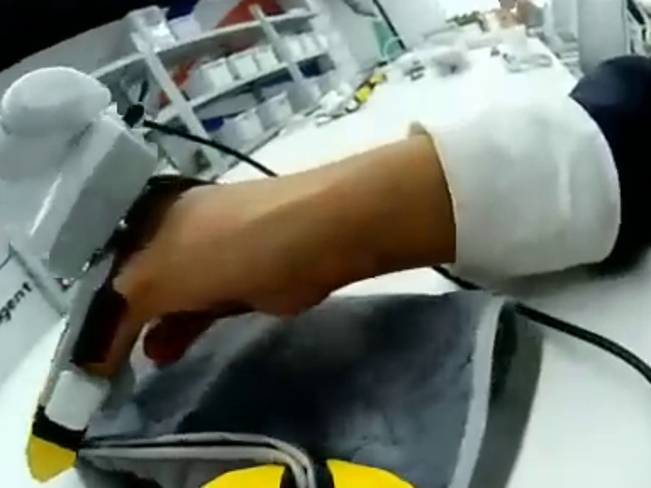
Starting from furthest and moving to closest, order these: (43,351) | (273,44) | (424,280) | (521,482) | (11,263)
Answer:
(273,44) > (11,263) > (43,351) > (424,280) > (521,482)

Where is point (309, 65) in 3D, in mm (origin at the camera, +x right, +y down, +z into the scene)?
(-174, -2422, 4424)

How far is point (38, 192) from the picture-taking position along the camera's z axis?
0.342 ft

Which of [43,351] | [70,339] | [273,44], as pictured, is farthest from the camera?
[273,44]

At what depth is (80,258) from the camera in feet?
0.396

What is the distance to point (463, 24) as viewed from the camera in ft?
10.201

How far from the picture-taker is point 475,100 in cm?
58.9

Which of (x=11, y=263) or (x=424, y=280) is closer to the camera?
(x=424, y=280)

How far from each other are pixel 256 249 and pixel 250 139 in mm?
3178

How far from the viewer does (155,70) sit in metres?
2.237

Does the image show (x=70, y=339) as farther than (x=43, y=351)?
No

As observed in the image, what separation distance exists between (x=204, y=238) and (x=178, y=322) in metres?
0.058

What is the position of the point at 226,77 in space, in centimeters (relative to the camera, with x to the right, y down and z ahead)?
(-82.6, -149.8, 284.7)

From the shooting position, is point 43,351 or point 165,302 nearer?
point 165,302

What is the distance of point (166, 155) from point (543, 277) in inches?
124.30

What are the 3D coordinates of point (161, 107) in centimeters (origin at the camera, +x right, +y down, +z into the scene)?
(-140.8, -127.3, 282.3)

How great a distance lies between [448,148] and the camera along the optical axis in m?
0.128

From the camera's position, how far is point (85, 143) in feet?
0.360

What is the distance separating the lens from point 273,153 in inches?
45.20

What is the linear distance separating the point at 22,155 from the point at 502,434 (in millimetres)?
214

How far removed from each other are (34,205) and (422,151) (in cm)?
15.3

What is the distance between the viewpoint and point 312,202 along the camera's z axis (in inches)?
5.30

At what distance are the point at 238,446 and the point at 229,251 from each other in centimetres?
7.5
